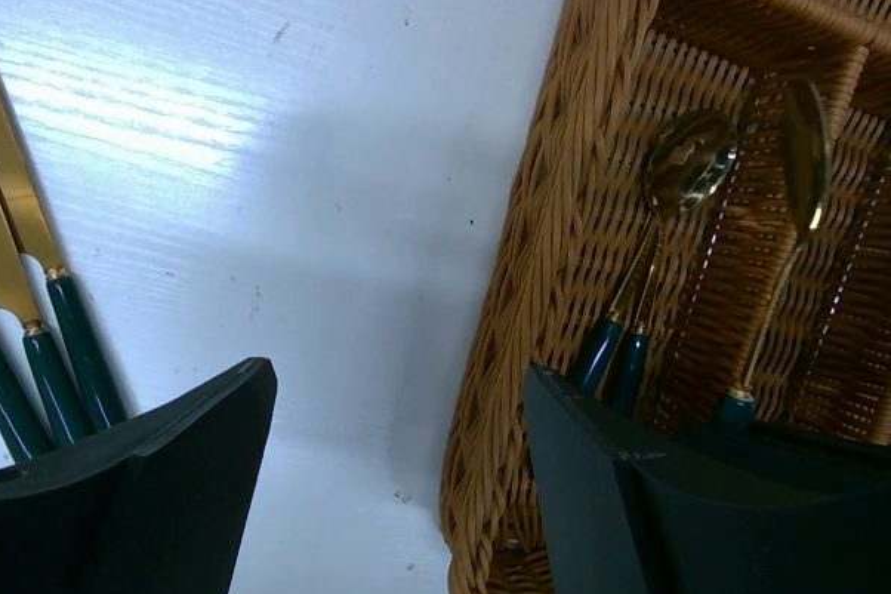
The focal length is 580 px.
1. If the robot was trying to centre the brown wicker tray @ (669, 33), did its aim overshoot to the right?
no
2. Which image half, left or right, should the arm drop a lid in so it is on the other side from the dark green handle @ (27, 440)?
right
